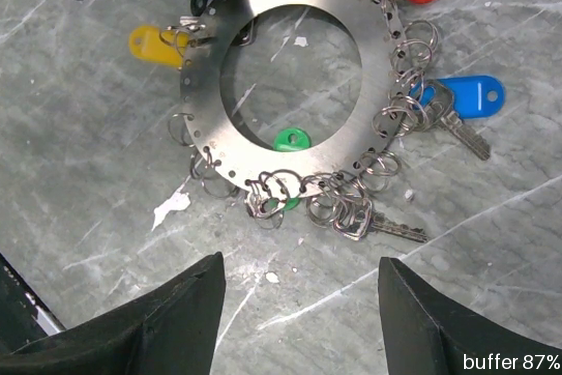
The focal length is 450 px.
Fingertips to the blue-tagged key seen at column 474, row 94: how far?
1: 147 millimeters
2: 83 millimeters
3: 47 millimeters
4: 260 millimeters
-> 1
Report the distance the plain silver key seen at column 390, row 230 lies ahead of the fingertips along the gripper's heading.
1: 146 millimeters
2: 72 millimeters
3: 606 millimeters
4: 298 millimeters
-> 2
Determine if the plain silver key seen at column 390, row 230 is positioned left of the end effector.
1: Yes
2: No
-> 2
